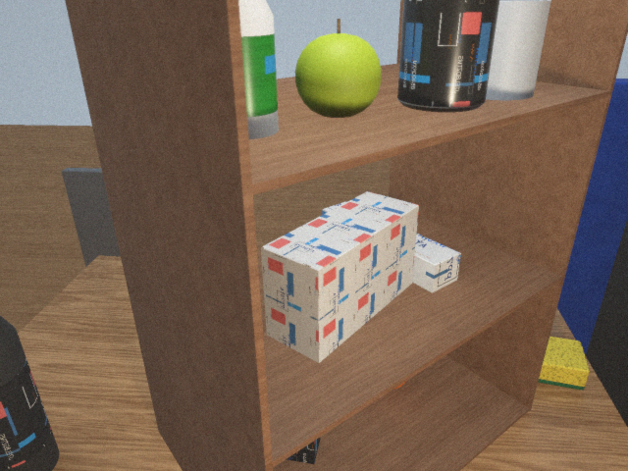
**Question:** How far does the box located at (338, 272) lie from the point of view of this shot? Use centimetres.
**Answer:** 42

**Question:** Which is nearer to us in this shot, the spot at (244, 156) or the spot at (511, 365)?
**Answer:** spot at (244, 156)

**Question:** Guess how far the spot at (338, 329) is from the lens. Use centimetres.
**Answer:** 44

**Question:** How much distance separates the camera from the spot at (219, 435)? Use centimetres.
**Answer:** 41

**Question:** What's the range from the camera to the spot at (600, 436)? Use centimetres.
**Answer:** 62

**Question:** Which one is more distant from the lens: the spot at (438, 373) or the spot at (508, 201)?
**Answer:** spot at (438, 373)

